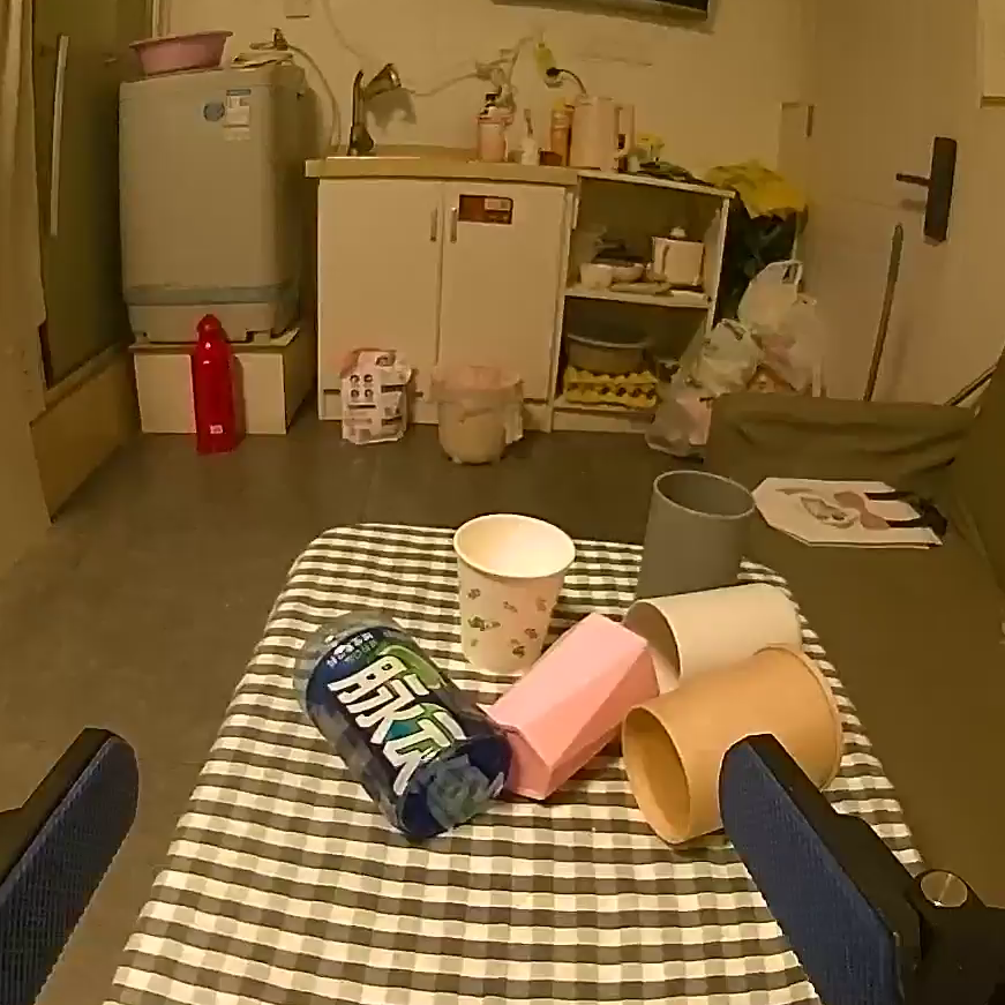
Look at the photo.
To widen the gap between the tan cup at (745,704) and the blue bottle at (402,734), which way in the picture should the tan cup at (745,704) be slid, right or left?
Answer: Right
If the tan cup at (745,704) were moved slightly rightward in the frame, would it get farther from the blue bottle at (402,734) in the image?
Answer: Yes
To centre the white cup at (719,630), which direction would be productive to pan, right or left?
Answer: Right
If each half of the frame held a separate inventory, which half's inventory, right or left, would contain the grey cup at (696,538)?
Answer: Right
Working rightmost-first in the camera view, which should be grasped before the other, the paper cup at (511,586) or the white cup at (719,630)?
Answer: The white cup
